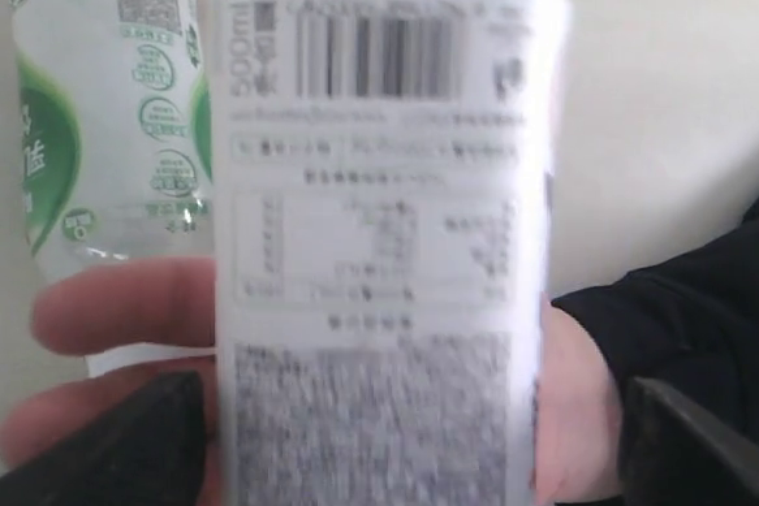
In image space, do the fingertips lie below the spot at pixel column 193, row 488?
No.
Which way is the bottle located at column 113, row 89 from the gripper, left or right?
The answer is left.
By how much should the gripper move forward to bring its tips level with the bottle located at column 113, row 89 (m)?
Estimated 0.093 metres.
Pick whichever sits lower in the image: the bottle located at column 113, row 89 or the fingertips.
In the image, the fingertips appear lower than the bottle located at column 113, row 89.
